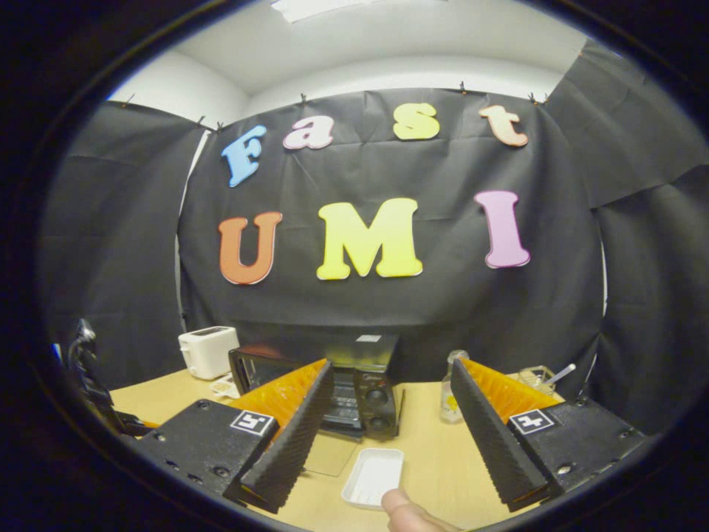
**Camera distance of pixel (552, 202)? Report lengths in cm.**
61.3

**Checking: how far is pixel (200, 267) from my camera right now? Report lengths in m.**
0.833

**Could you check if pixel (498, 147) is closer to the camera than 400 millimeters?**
no

